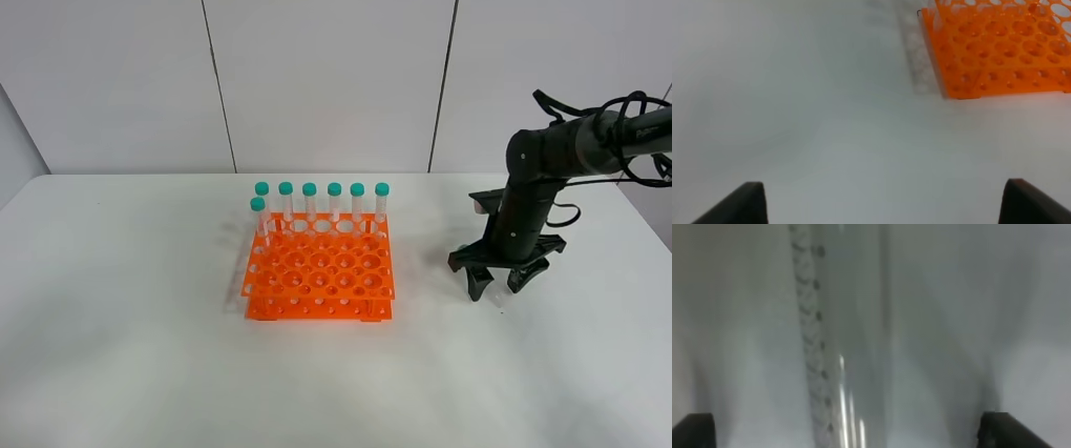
According to the wrist camera, the test tube at 831,324 sits relative to the claw's center line at 0.026 meters up.
Projected onto the approach axis, the distance from the fingertips to the test tube at 831,324 comes to 0.009 meters.
